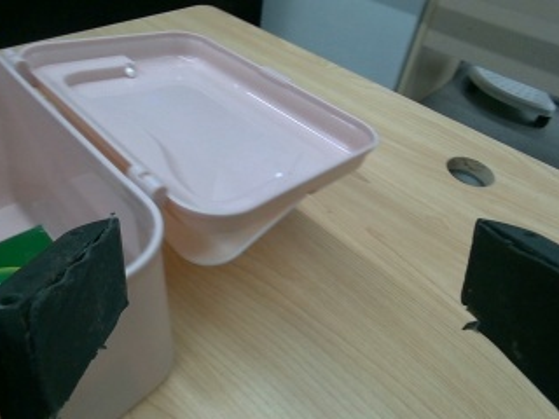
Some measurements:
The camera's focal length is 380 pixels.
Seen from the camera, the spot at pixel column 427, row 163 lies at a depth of 42.3 cm.
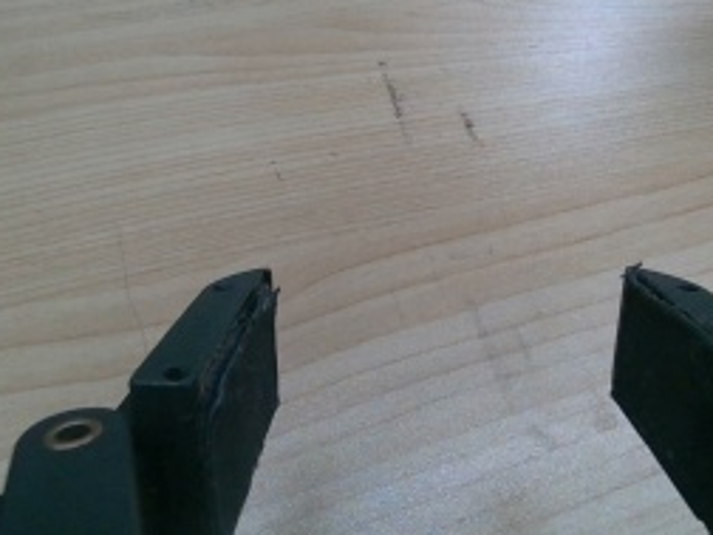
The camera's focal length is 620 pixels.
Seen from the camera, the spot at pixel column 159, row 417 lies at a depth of 7.0 cm.
